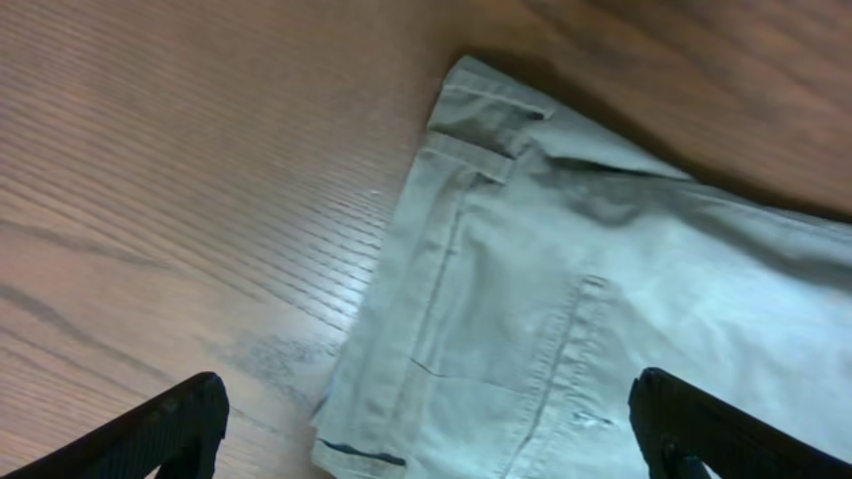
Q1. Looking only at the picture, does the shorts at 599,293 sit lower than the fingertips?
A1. No.

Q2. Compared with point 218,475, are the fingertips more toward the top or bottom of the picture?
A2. Top.

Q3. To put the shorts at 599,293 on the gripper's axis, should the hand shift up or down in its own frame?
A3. Down.

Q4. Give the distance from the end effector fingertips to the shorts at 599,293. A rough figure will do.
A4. 155mm.

